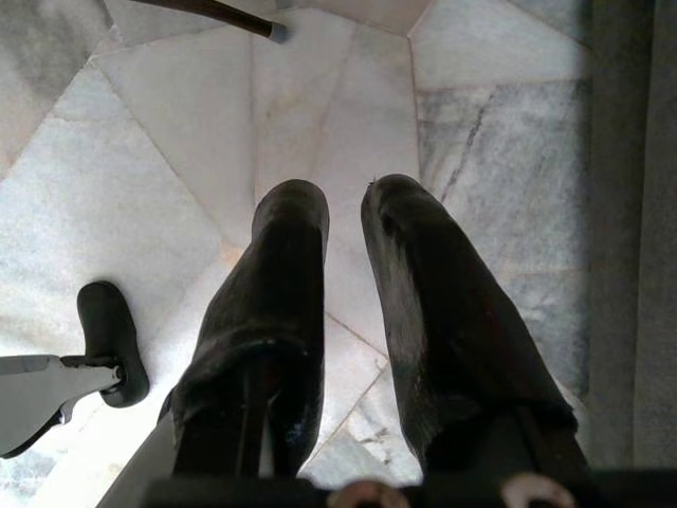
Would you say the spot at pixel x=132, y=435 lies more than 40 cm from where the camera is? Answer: yes
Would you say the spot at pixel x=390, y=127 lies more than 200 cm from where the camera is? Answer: no
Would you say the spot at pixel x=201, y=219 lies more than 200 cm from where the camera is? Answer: no
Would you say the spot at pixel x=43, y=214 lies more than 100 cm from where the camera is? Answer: no
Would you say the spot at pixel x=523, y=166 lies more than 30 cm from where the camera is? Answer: yes
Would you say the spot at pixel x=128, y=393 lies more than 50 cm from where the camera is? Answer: yes
